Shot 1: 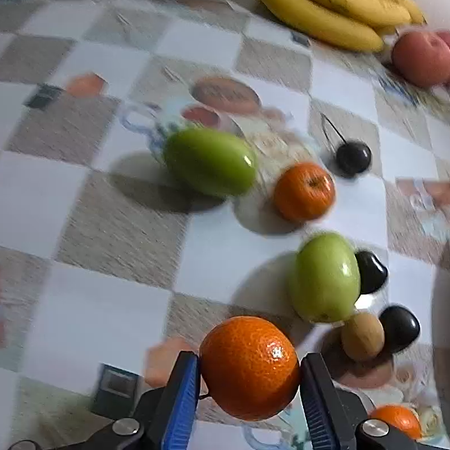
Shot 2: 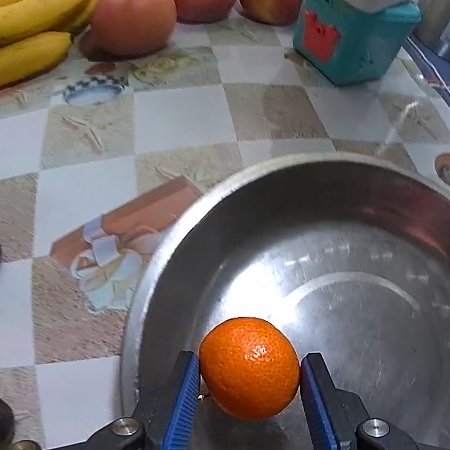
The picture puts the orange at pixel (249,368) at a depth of 4.4 inches.
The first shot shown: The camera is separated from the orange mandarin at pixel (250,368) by 4.4 inches.
